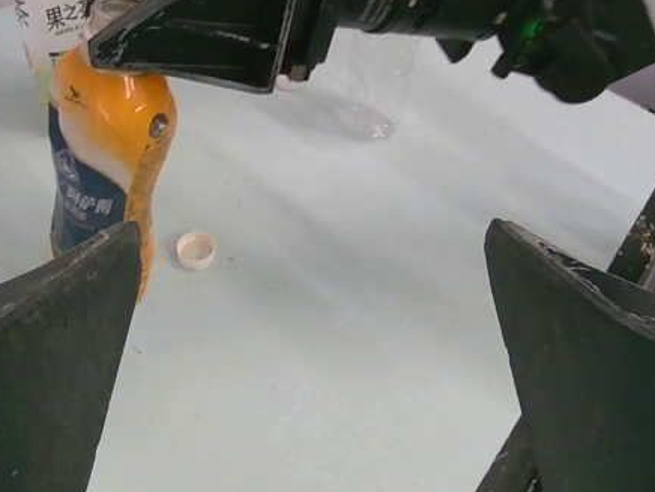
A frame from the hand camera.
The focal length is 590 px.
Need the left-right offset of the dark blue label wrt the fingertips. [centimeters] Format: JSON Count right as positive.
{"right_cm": -11}

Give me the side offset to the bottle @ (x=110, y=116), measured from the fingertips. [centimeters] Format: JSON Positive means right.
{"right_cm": -9}

